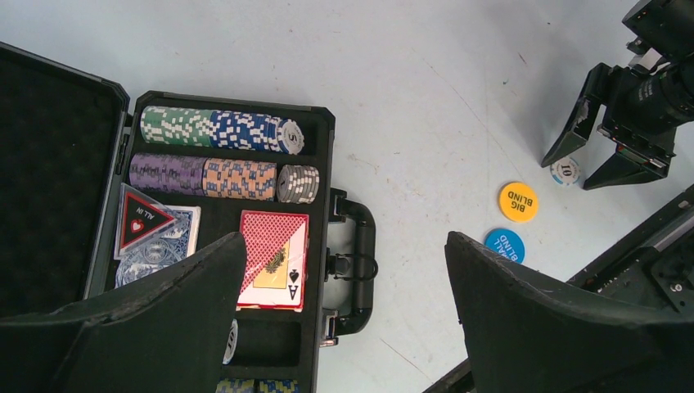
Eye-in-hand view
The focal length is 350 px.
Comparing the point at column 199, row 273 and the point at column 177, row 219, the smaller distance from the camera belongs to the point at column 199, row 273.
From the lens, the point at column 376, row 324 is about 392 mm away.
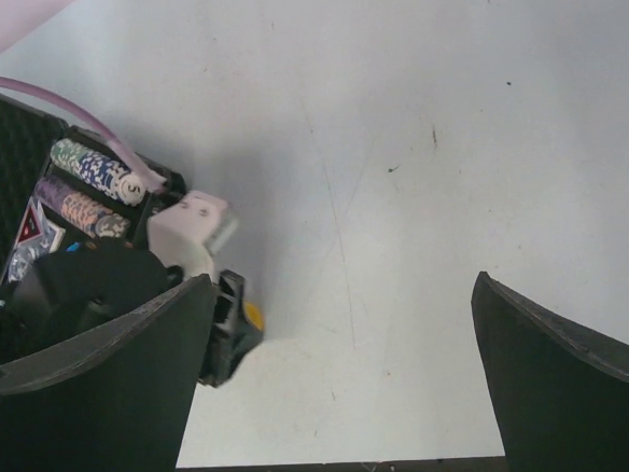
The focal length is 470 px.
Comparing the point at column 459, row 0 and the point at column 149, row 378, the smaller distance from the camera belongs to the point at column 149, row 378.
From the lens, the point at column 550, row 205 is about 351 mm away.
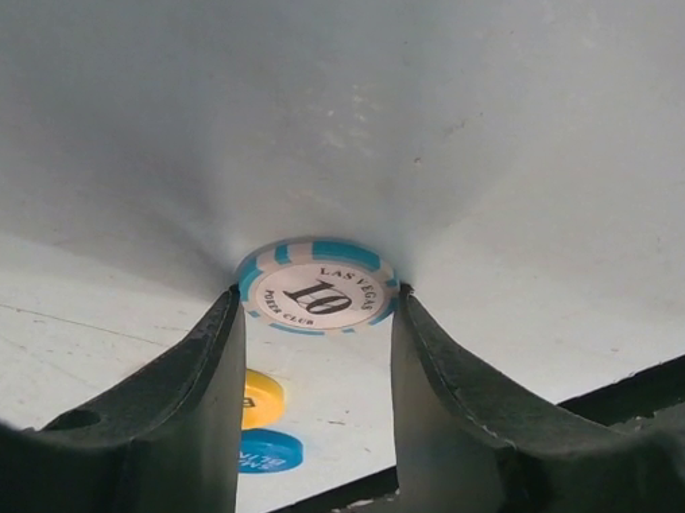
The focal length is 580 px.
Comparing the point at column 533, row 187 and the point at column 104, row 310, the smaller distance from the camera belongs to the point at column 533, row 187.
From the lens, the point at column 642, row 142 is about 106 mm away.
